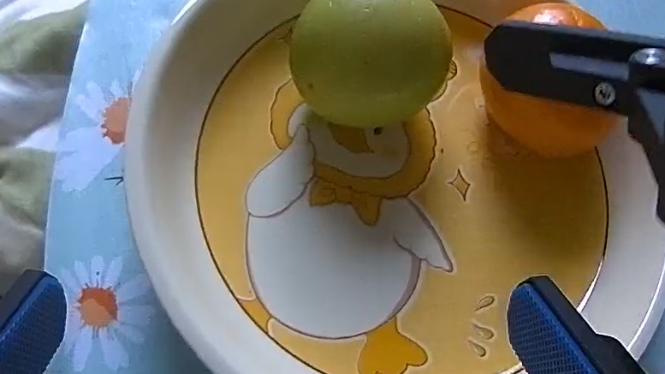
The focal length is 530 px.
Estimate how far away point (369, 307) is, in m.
0.164
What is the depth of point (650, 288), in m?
0.145
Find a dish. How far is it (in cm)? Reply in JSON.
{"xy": [337, 276], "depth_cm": 16.9}
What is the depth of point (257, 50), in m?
0.207
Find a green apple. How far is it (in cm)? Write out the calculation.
Location: (371, 48)
Endpoints: (305, 7), (432, 96)
Size in pixels = sqrt((432 - 305)^2 + (96 - 7)^2) = 155 px
Physical size ≈ 5.1 cm
Distance = focal length * physical size / size in pixels = 530 * 5.1 / 155 = 17.4 cm
